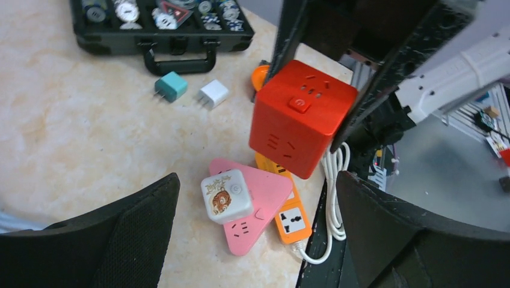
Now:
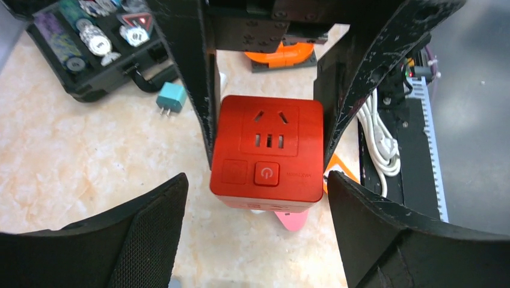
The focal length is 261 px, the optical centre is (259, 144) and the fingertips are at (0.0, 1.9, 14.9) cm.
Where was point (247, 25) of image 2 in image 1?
[333, 20]
